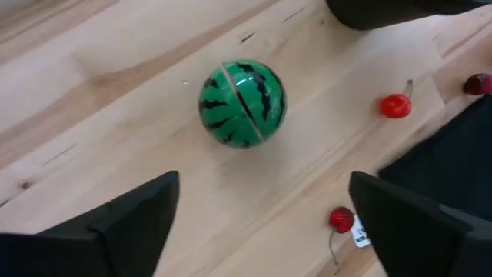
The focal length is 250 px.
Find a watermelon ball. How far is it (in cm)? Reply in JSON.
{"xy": [243, 97], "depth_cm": 15.2}
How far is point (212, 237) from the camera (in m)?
0.212
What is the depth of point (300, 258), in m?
0.234
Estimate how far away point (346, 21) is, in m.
0.226
